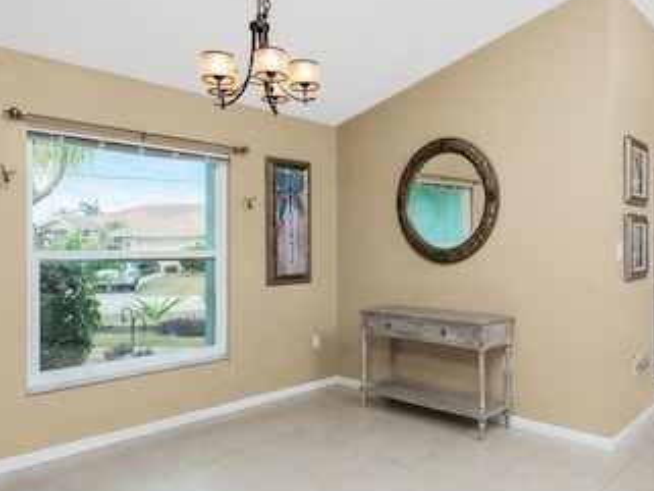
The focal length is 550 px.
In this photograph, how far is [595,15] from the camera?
10.2 ft

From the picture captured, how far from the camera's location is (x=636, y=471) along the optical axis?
2.83 meters

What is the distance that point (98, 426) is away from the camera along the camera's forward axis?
3.70 metres

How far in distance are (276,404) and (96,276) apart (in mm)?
1618

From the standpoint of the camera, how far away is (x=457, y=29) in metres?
3.56

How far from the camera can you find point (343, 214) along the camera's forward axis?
4.96 metres

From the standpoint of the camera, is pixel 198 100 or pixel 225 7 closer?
pixel 225 7

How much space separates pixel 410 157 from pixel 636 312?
202 centimetres

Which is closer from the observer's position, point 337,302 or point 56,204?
point 56,204

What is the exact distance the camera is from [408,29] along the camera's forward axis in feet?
11.6

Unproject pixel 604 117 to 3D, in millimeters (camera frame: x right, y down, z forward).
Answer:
(1677, -773, 3105)

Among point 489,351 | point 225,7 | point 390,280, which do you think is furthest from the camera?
point 390,280

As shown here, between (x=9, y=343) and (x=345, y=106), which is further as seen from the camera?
(x=345, y=106)

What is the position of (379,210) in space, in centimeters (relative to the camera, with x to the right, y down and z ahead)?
(48, -29, 461)

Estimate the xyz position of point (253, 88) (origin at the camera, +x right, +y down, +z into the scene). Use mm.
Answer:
(-491, -1135, 4102)

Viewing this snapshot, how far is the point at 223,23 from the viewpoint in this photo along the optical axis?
10.7 ft

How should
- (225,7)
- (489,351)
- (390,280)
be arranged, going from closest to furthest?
(225,7), (489,351), (390,280)

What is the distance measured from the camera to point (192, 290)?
423cm

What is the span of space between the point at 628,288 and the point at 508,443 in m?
1.28

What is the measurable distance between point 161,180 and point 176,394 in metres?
1.49

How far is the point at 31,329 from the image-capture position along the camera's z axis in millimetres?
3523

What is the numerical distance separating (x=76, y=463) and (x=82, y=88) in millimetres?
2211

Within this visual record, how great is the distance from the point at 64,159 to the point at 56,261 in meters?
0.62
